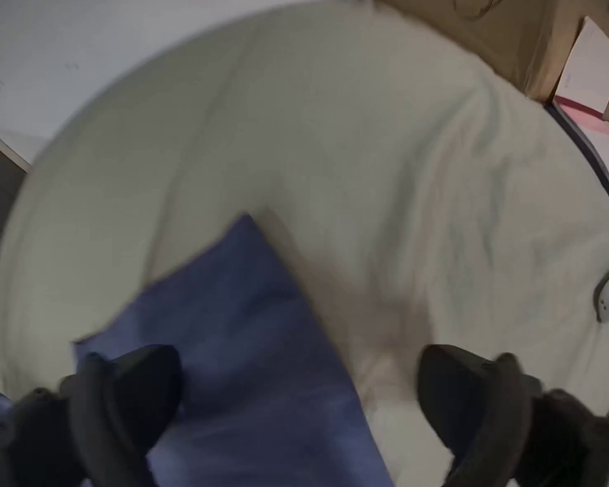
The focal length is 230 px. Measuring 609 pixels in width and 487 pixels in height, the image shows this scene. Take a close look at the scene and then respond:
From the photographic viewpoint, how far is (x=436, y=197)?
0.361 feet

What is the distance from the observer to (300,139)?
0.137m

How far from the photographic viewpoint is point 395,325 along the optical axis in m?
0.092

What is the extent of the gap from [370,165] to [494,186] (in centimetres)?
7.8

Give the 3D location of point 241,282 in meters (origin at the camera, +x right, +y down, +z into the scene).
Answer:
(-0.030, 0.019, 0.108)

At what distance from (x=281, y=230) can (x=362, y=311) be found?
5.4 cm

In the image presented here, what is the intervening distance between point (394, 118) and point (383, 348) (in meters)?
0.137

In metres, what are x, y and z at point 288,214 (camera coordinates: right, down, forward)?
(-0.008, -0.015, 0.119)

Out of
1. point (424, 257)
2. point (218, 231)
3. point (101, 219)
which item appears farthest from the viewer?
point (101, 219)

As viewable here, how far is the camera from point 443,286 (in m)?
0.094

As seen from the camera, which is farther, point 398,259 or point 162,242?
point 162,242

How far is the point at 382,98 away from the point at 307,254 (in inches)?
5.03

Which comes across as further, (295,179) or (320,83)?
(320,83)

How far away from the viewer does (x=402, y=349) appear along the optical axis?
0.088 m

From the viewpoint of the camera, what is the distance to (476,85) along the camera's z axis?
14.2 cm

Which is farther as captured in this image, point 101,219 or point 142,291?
point 101,219

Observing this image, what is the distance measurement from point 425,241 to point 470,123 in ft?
0.350

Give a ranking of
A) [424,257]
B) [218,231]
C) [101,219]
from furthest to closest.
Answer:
[101,219] > [218,231] > [424,257]

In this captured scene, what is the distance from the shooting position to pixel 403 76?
0.153 metres

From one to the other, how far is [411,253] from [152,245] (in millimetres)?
146

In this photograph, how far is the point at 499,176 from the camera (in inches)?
4.27

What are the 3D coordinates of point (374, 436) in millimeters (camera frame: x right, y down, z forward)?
(32, 85, 77)

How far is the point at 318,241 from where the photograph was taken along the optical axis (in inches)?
4.37
